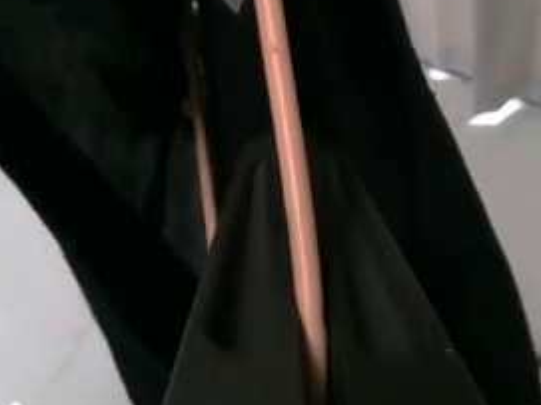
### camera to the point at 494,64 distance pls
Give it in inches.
59

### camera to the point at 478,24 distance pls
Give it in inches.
56

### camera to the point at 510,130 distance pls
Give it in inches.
62

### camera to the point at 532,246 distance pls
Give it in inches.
54

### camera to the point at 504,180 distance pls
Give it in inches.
58

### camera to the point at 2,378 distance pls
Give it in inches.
54

